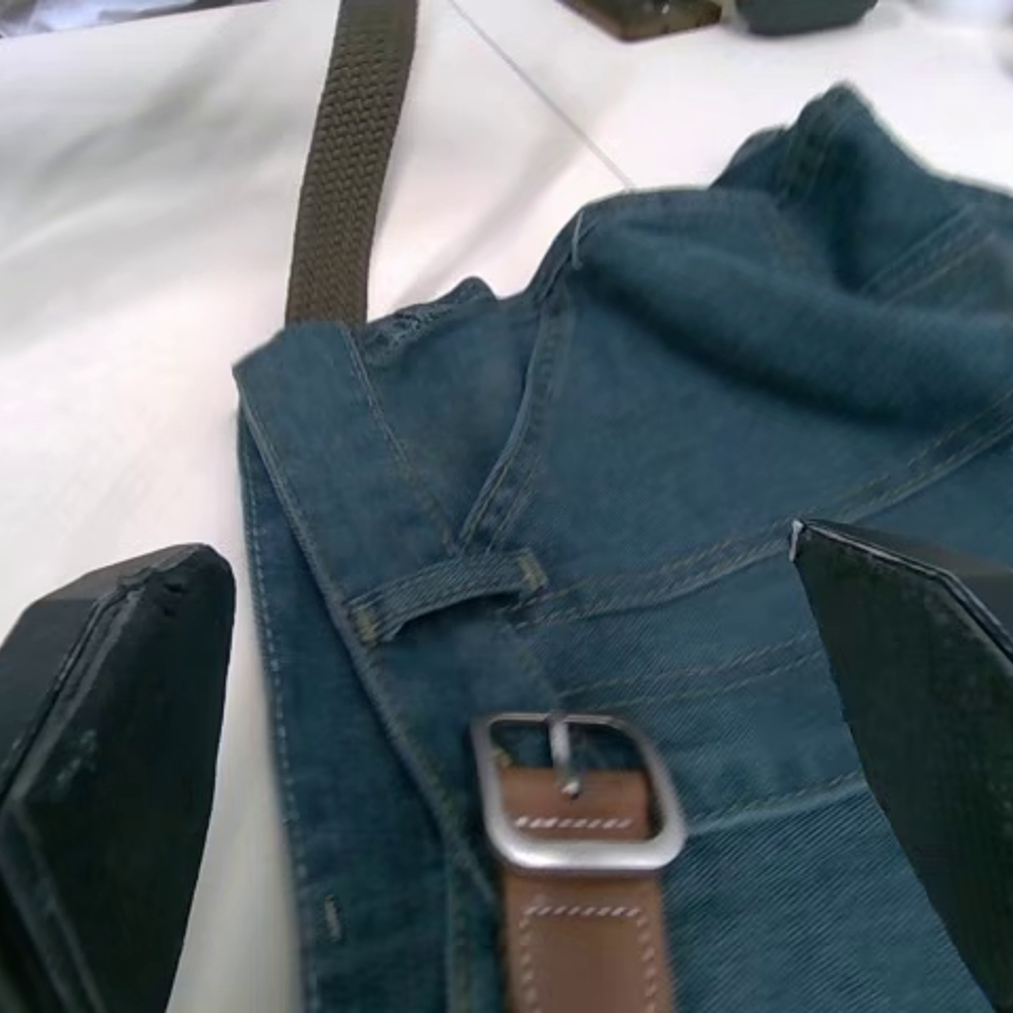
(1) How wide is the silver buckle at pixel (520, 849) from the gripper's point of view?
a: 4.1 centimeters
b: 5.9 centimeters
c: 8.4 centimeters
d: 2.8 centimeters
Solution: a: 4.1 centimeters
